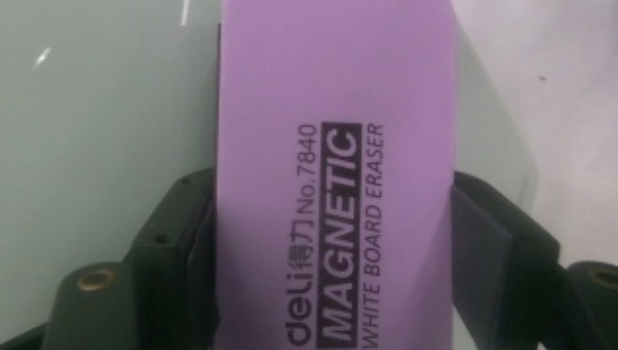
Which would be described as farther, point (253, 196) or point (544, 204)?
point (544, 204)

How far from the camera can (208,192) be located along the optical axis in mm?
86

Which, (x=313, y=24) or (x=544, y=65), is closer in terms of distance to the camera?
(x=313, y=24)

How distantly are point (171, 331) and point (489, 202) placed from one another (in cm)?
6.2

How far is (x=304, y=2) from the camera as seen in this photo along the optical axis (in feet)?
0.28

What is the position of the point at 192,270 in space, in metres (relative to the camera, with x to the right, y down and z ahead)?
(-0.020, 0.016, 0.070)

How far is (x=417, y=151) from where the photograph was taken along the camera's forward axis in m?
0.09

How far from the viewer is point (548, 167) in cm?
25.8

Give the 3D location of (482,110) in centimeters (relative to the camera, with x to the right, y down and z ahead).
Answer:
(11.7, -4.4, 29.3)

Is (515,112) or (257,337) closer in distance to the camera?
(257,337)

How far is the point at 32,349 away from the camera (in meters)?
0.06

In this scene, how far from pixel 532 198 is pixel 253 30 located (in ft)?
0.72

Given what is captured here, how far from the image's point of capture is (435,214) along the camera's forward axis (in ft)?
0.28

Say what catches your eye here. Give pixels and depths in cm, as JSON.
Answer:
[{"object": "purple eraser", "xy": [337, 184], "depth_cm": 8.4}]

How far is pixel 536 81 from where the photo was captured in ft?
0.96

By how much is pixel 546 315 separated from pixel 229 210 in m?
0.06

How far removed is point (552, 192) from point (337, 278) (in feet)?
0.70

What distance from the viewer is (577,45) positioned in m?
0.30
